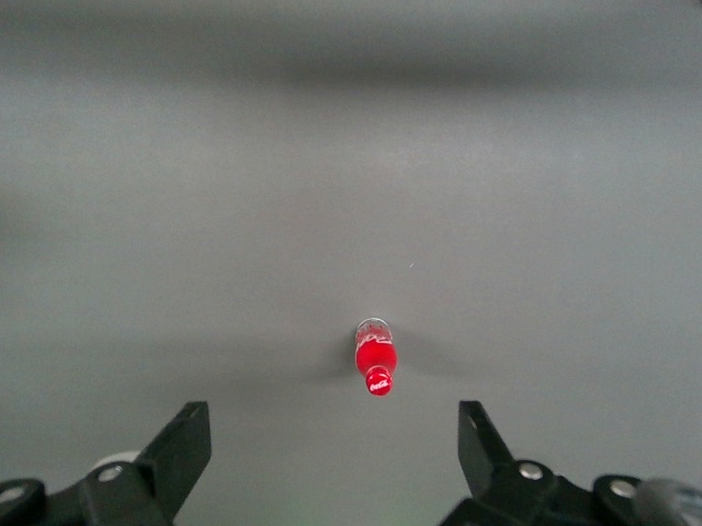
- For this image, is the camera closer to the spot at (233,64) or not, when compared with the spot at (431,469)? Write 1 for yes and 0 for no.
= 1
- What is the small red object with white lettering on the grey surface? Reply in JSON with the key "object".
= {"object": "bottle"}
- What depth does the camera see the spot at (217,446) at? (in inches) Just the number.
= 27.0
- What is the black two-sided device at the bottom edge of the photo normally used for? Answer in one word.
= Gripping
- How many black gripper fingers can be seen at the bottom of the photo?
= Two fingers
